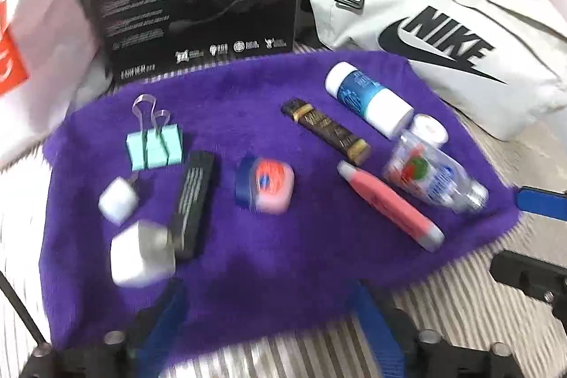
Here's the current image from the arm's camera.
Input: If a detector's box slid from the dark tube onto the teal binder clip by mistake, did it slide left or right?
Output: left
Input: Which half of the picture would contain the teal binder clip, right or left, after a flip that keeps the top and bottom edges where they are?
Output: right
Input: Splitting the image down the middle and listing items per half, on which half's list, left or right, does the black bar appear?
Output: left
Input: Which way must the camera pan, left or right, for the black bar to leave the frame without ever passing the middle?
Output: right
